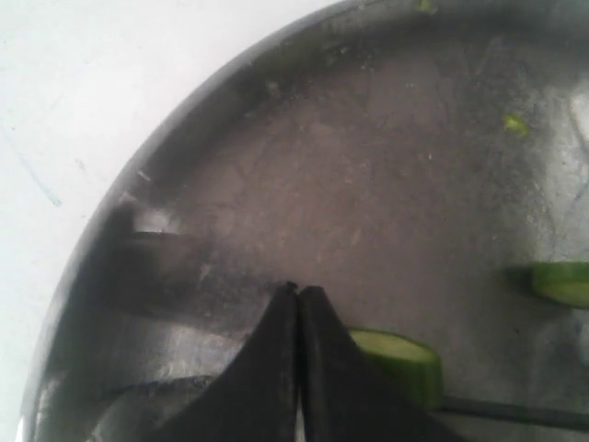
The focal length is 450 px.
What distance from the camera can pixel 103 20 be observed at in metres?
0.14

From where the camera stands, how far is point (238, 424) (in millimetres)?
63

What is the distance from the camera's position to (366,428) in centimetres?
6.1

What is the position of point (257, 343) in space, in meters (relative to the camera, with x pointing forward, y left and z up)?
(0.088, 0.007, -0.028)

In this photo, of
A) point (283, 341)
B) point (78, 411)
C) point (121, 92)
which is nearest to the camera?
point (283, 341)

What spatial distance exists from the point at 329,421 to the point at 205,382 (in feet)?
0.21

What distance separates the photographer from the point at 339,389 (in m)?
0.07

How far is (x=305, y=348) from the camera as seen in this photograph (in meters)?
0.09

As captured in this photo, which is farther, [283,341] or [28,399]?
[28,399]

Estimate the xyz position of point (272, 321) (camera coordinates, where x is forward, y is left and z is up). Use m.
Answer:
(0.096, 0.004, -0.026)

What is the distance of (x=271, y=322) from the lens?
0.10 m

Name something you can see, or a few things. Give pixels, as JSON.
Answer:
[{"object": "plate", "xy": [184, 166]}, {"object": "vegetable", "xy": [400, 358]}, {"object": "separate green slice", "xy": [561, 281]}, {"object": "knife", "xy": [515, 414]}]

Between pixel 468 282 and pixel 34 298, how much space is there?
12.1 centimetres

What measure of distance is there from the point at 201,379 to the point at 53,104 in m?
0.09

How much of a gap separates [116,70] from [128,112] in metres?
0.01

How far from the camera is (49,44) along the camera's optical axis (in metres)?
0.14

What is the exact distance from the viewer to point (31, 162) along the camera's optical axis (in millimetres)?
128
